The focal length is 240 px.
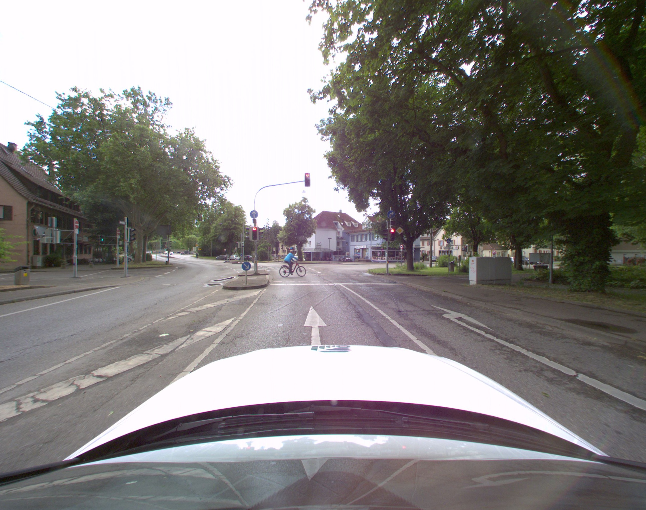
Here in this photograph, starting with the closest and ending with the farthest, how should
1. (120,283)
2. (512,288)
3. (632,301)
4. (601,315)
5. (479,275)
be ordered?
(601,315), (632,301), (512,288), (479,275), (120,283)

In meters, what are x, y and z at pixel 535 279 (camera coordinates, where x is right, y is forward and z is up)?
(12.48, 14.48, -1.51)

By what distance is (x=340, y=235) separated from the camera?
68258 millimetres

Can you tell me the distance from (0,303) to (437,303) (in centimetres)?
1336

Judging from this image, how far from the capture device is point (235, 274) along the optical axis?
18577mm

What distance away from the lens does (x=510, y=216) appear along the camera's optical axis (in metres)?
9.26

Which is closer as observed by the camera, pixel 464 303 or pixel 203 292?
pixel 464 303

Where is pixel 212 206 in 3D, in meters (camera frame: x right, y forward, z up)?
(-16.34, 34.41, 6.62)

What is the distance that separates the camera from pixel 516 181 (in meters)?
7.59

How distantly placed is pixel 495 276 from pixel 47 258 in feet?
135

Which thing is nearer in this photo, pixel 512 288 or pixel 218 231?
pixel 512 288

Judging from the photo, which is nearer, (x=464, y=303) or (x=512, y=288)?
(x=464, y=303)

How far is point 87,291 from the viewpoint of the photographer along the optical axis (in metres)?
10.2

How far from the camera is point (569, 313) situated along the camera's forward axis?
5.61 meters

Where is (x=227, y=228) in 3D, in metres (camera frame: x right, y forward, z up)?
(-31.60, 76.23, 7.71)

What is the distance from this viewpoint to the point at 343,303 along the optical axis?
24.2ft

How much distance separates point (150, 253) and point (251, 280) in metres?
47.1

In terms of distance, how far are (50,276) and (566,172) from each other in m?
30.2

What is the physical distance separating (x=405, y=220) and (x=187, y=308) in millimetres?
18617

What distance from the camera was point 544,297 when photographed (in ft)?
24.6

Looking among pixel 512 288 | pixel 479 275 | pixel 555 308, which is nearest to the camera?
pixel 555 308

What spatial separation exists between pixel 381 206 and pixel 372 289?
15837mm

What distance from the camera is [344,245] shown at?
68.6 metres
